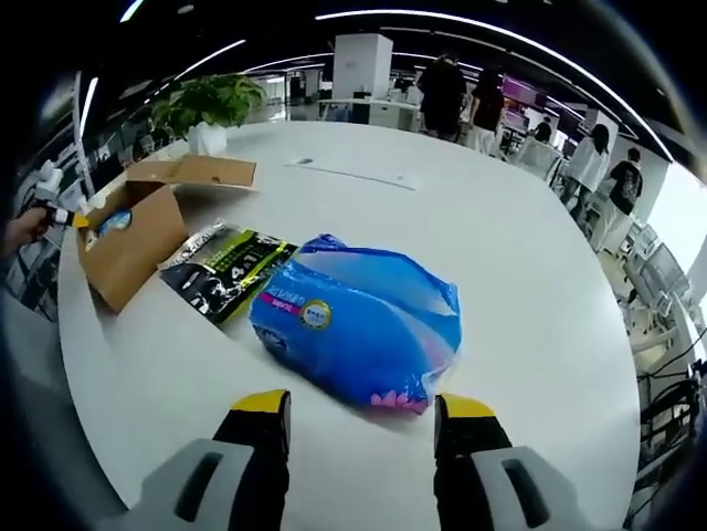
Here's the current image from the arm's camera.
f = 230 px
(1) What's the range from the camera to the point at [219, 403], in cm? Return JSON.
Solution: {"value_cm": 13.4}
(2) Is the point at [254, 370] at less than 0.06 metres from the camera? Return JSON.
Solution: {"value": false}
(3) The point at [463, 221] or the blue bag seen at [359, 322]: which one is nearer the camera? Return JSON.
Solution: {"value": "blue bag seen at [359, 322]"}
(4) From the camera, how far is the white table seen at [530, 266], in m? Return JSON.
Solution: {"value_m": 0.265}
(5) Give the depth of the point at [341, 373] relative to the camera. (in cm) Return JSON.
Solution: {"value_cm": 13.4}
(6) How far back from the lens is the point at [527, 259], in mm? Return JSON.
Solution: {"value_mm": 274}
